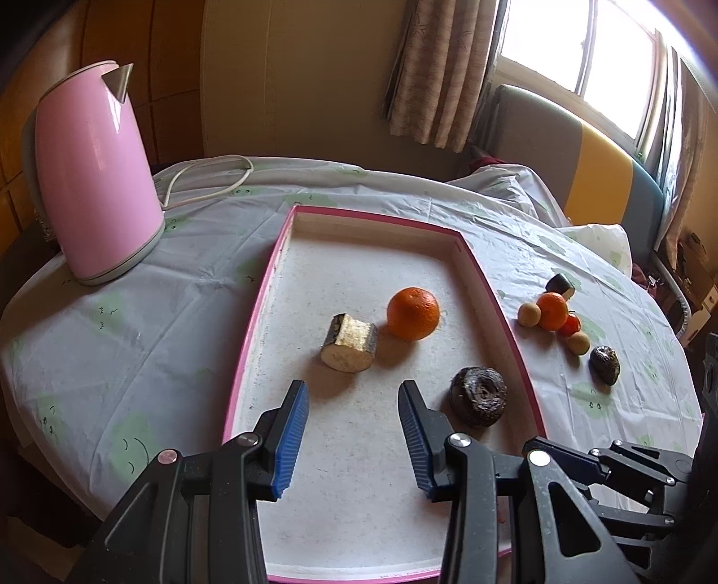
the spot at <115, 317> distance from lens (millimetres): 186
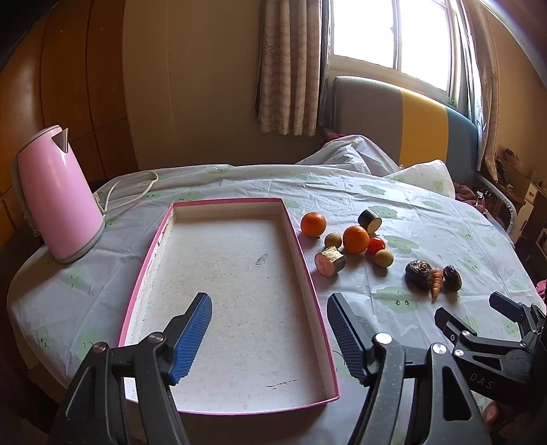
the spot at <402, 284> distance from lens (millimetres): 245
